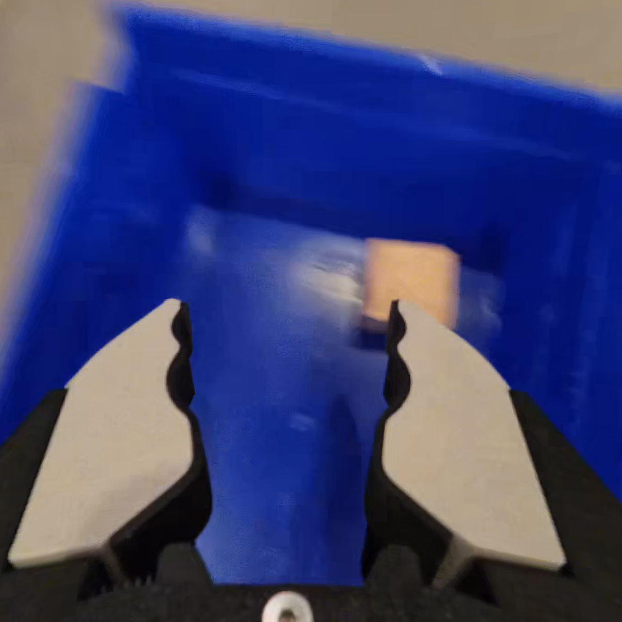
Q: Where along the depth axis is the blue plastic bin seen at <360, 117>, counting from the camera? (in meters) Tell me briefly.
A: I'd say 0.187 m.
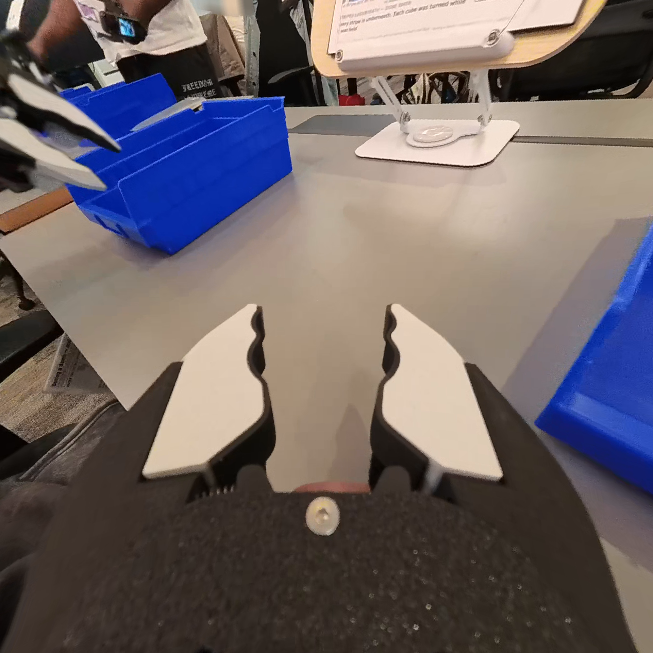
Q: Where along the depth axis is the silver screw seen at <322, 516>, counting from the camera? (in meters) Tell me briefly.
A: I'd say 0.052 m.
